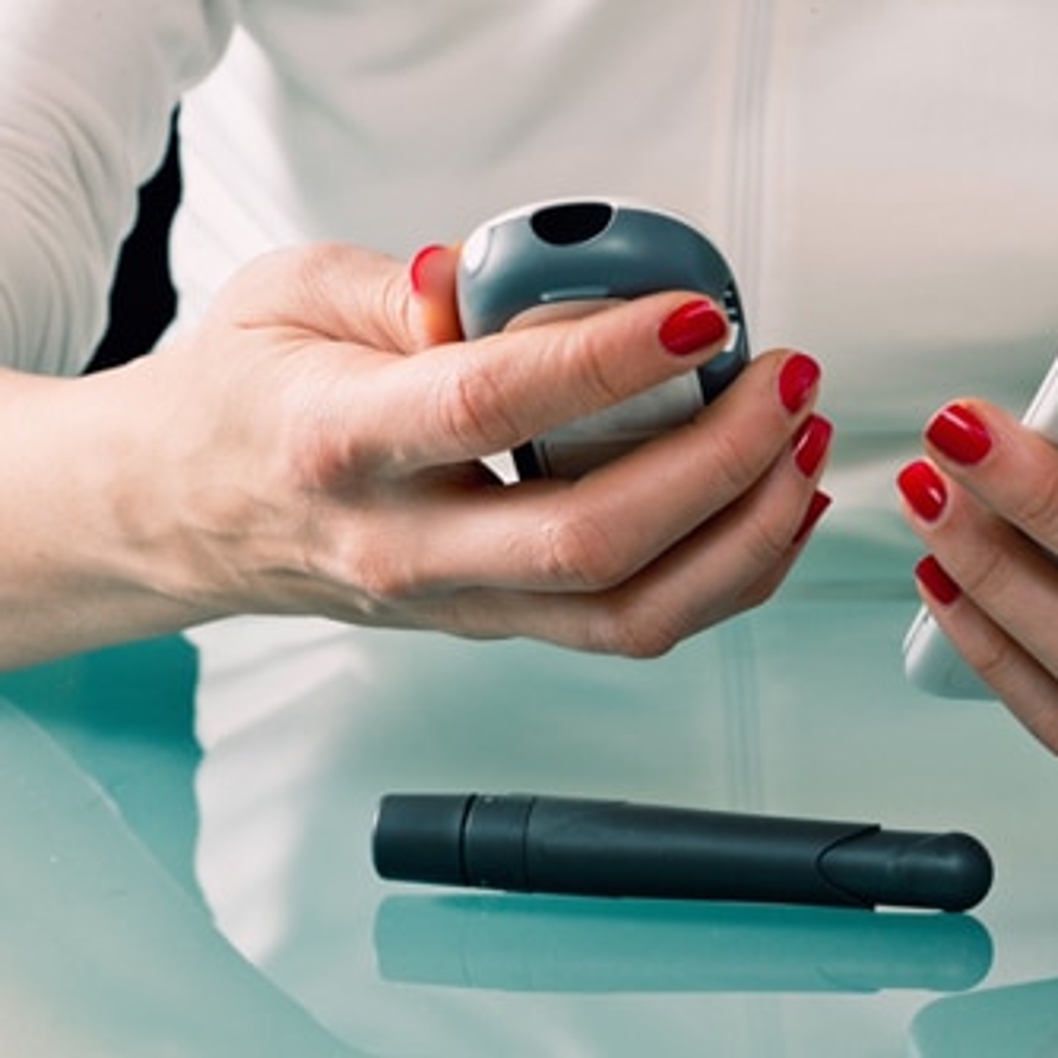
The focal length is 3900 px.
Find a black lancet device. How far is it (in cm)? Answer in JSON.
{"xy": [673, 850], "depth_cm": 66.8}
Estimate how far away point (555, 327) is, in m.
0.651
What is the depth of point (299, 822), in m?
0.718
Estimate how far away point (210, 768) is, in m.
0.751
